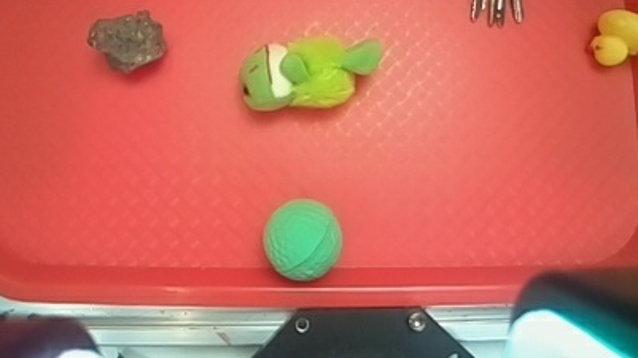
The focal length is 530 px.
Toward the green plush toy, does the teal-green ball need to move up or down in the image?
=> Up.
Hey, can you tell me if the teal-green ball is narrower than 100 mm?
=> Yes.
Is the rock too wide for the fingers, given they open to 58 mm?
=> No.
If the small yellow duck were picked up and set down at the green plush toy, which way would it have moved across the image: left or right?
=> Left.
